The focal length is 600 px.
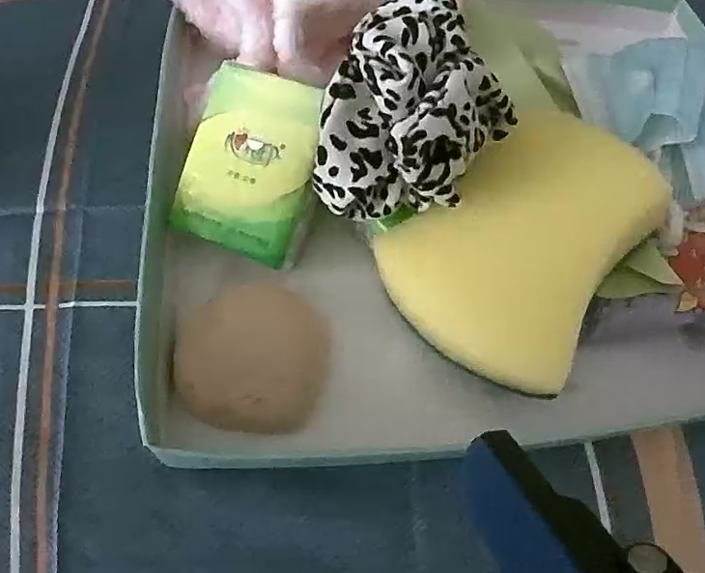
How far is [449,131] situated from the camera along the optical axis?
161 mm

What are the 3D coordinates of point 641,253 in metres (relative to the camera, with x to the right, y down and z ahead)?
(0.107, -0.011, 0.200)

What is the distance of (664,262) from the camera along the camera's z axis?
0.654 feet

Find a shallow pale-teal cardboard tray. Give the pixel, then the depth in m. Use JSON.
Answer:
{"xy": [157, 199], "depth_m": 0.198}

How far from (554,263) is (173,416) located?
0.13 m

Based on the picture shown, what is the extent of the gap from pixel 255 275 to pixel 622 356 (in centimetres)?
14.4

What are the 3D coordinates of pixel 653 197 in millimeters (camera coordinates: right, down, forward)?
(103, -28, 182)

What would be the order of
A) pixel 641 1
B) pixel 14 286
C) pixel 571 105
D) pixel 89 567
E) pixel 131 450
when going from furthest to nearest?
pixel 641 1, pixel 571 105, pixel 14 286, pixel 131 450, pixel 89 567

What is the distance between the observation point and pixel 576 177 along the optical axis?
7.31 inches

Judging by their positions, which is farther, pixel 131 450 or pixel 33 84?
pixel 33 84

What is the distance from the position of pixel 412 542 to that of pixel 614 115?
0.596 ft

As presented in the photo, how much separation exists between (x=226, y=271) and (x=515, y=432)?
0.12 meters

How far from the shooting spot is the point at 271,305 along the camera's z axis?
0.19m

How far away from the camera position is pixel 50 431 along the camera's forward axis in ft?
0.59

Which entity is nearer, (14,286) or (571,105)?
(14,286)

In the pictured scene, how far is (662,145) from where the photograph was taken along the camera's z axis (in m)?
0.21

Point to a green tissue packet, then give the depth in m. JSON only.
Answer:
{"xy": [249, 170], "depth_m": 0.193}

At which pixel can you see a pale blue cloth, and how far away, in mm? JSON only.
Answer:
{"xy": [664, 102], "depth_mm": 203}

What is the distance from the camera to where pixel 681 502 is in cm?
19.1

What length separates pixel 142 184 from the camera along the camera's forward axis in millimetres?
229

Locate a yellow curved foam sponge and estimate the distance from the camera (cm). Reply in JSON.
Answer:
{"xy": [510, 276], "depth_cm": 17.7}

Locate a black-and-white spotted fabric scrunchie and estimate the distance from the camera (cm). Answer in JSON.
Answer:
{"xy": [413, 102], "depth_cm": 16.4}
